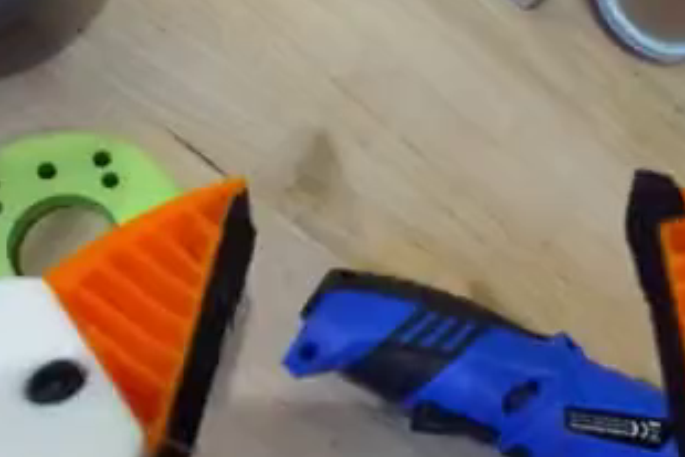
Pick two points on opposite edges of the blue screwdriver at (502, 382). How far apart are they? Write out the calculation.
True size ≈ 4.6 cm
Edges: (483, 441), (521, 328)
Apparent size = sqrt((521 - 483)^2 + (441 - 328)^2) = 119 px
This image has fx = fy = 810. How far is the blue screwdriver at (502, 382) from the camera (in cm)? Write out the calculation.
Depth = focal length * true size / apparent size = 810 * 4.6 / 119 = 31.3 cm
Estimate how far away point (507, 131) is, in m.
0.39
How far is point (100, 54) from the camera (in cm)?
33.2
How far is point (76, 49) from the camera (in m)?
0.33
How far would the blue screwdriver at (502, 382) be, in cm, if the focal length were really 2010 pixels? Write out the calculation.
Depth = focal length * true size / apparent size = 2010 * 4.6 / 119 = 77.7 cm
